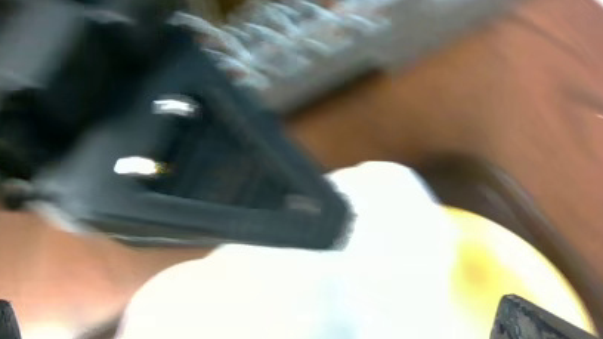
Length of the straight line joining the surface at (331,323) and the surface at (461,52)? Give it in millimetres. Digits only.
389
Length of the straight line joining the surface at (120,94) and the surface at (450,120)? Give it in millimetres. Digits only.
357
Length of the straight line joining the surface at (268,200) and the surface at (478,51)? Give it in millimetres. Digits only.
396
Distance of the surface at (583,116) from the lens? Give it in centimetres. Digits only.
44.7
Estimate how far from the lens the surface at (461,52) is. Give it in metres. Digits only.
0.476
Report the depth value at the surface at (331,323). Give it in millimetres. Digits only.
150
